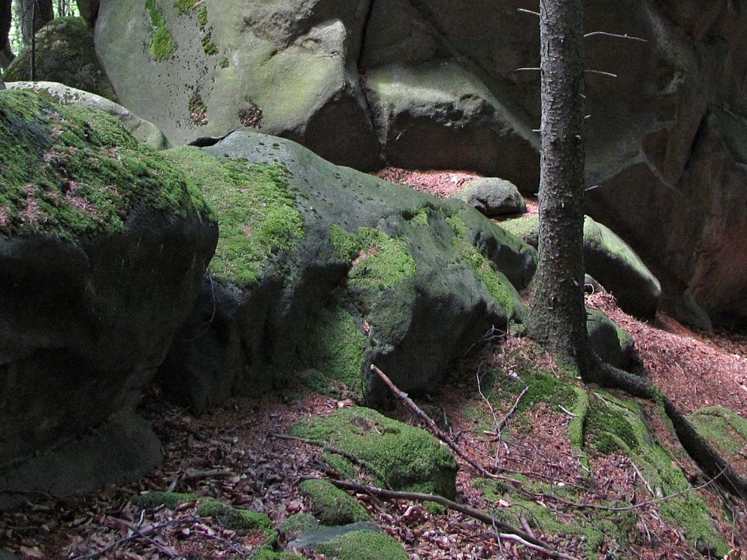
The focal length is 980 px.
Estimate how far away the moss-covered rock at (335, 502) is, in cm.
425.8
